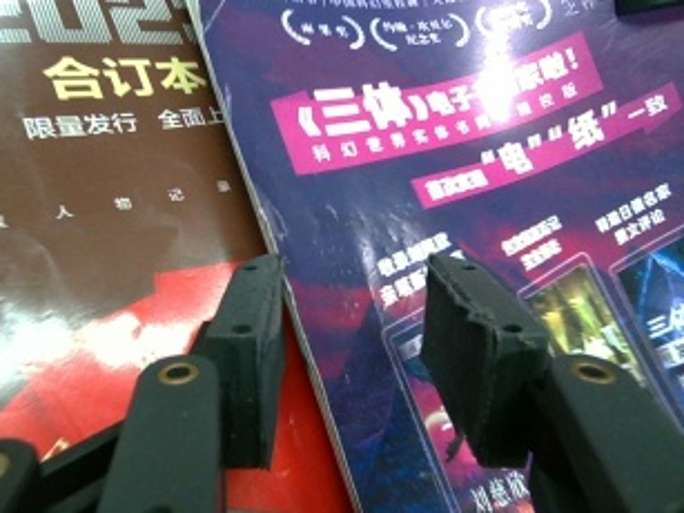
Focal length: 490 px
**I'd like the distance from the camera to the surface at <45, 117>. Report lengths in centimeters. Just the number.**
11.2

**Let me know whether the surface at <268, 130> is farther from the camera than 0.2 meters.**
No

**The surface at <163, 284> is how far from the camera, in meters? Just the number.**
0.107

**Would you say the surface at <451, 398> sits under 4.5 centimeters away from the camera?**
No

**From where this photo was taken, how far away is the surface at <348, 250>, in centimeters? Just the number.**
11.6

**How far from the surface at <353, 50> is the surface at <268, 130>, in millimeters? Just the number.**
53

